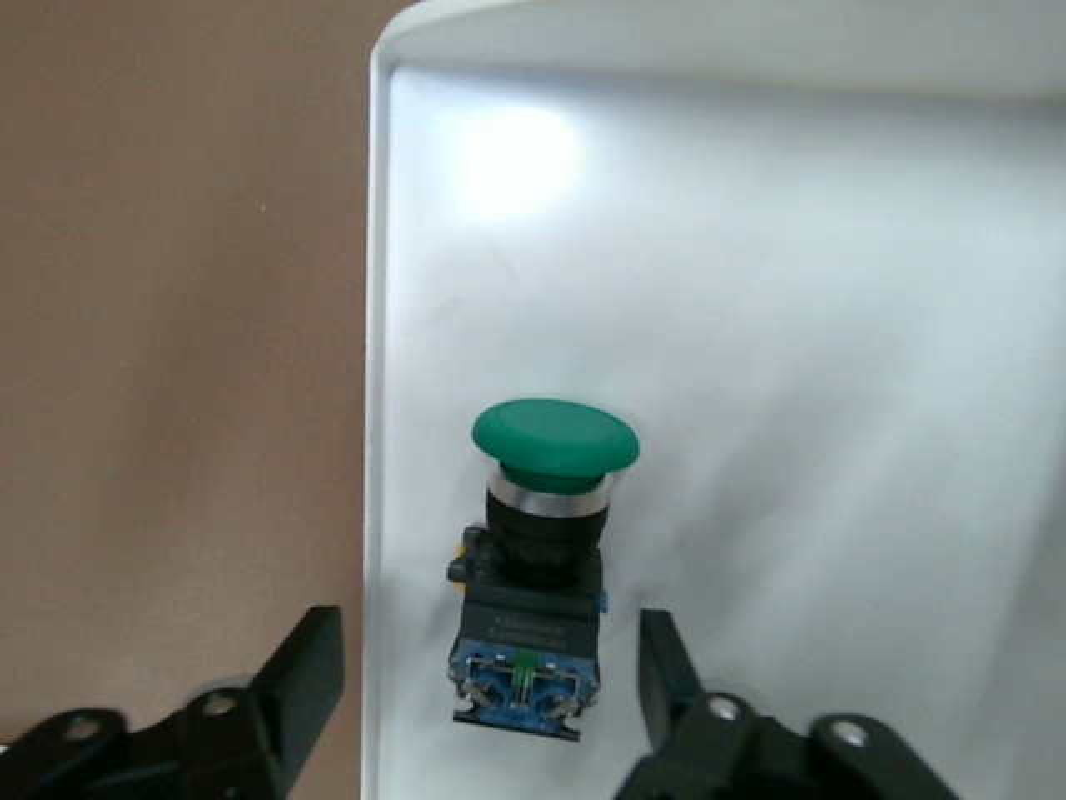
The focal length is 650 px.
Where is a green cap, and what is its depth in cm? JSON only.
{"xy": [553, 445], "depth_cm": 17.2}
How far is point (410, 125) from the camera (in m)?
0.19
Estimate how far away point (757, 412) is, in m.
0.20
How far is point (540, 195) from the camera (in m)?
0.19
